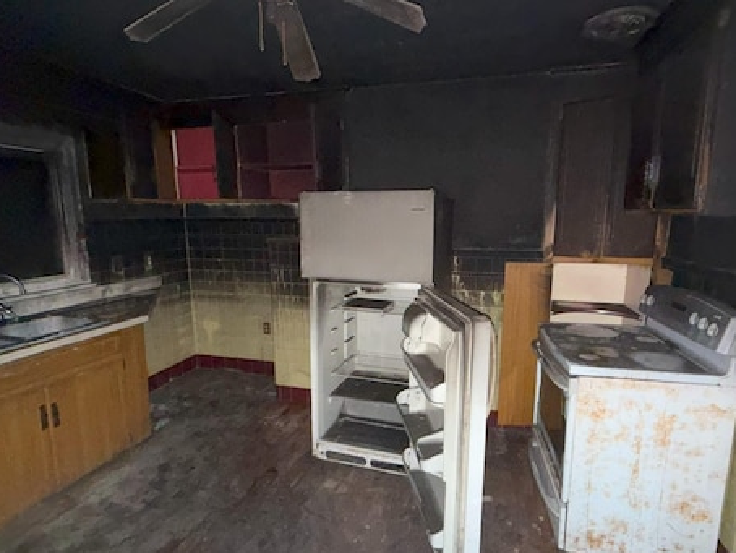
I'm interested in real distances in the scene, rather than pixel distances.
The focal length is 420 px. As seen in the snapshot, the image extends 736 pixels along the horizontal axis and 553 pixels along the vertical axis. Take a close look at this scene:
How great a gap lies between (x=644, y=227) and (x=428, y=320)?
151 centimetres

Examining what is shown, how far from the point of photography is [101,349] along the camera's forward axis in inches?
97.4

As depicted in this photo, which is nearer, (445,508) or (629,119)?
(445,508)

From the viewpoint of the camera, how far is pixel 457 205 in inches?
114

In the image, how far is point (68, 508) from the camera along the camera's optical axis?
218cm

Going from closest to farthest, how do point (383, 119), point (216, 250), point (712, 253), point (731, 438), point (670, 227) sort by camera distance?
point (731, 438) < point (712, 253) < point (670, 227) < point (383, 119) < point (216, 250)

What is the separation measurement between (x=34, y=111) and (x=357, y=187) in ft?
6.62

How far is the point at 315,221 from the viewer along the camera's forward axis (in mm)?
2457

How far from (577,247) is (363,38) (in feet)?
5.92

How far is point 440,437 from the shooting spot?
2038 millimetres

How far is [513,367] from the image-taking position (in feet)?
9.36

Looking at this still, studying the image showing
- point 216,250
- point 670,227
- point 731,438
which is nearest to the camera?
point 731,438

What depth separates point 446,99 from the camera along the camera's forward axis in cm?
284

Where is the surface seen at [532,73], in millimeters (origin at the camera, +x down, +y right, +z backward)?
(-1277, 1048, -2651)

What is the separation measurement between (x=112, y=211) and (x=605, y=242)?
11.2ft

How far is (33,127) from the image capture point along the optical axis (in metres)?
2.64

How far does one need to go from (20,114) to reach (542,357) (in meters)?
3.25

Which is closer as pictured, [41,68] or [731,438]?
[731,438]

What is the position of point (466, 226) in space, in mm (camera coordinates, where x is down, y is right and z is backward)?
(-346, 691, -2908)

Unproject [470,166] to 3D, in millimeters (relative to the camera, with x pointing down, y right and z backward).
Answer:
(-746, 709, -2854)

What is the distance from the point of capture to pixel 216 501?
2221 mm

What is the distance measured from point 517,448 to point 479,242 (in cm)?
138

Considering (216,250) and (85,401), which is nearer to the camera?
(85,401)
